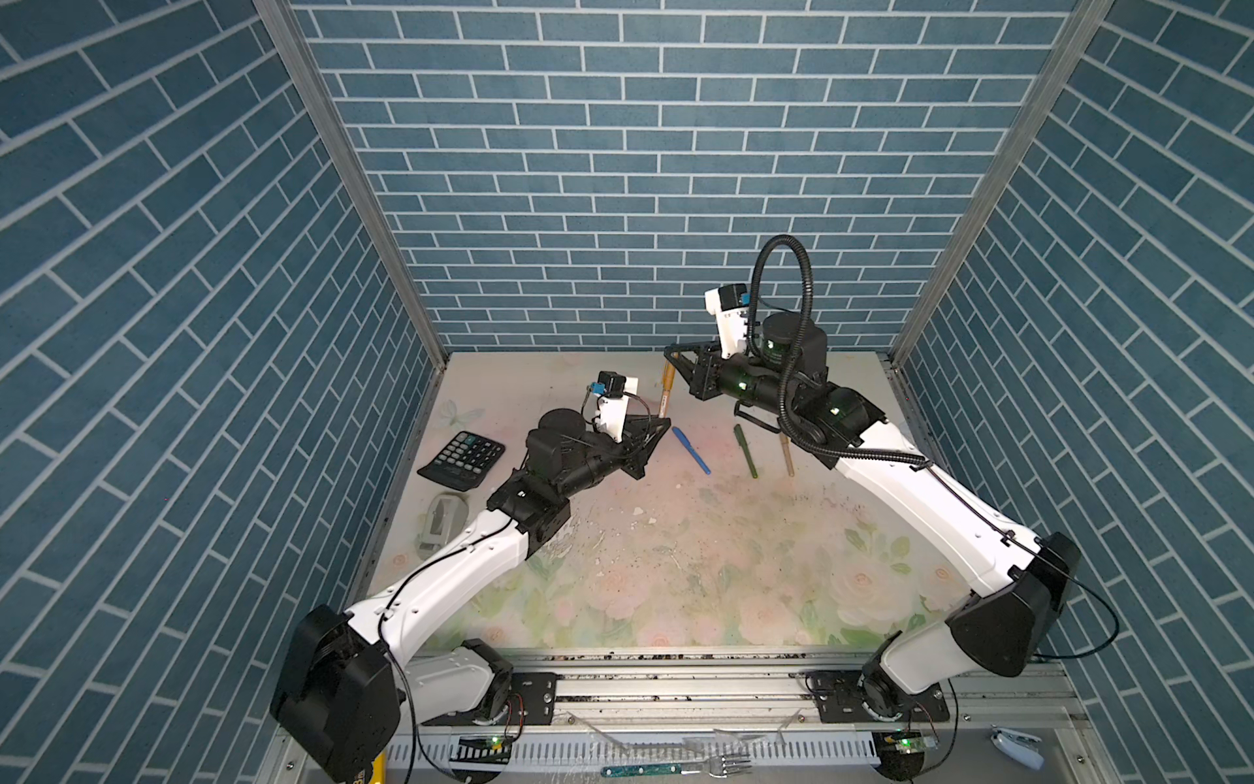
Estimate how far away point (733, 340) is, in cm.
62.1
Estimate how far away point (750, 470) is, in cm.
102.2
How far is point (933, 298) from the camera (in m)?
1.125
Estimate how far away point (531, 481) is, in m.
0.608
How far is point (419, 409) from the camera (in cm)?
118.9
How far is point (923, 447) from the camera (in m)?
1.100
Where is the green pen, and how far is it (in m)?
(751, 461), 1.035 m
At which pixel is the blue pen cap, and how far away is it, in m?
(680, 435), 1.078 m
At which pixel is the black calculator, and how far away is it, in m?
(464, 463), 1.006 m
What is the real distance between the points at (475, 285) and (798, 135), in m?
0.744
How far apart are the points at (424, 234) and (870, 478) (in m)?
0.964
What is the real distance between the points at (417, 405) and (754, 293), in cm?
93.5
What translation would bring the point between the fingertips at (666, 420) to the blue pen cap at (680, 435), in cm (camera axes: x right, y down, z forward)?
4.1, 4.9, 34.5
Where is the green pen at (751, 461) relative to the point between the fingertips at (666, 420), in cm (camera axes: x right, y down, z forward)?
19.2, 10.2, 30.1
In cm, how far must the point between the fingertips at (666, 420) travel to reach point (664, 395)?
4.5
